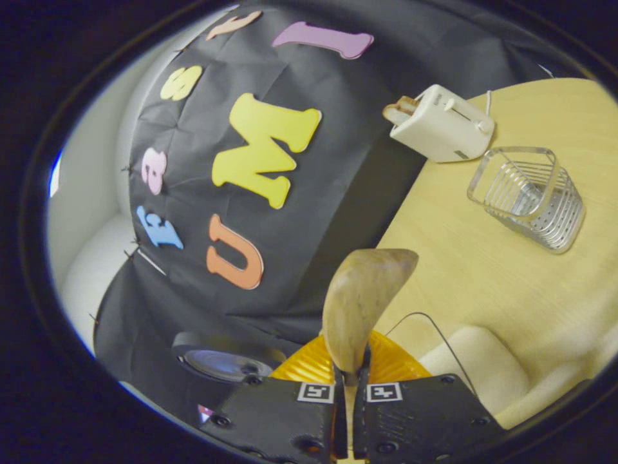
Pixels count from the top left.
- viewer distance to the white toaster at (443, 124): 279mm
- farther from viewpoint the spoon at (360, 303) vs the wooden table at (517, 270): the wooden table
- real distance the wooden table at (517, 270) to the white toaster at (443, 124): 304mm
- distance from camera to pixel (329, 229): 674mm
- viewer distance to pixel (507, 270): 178mm
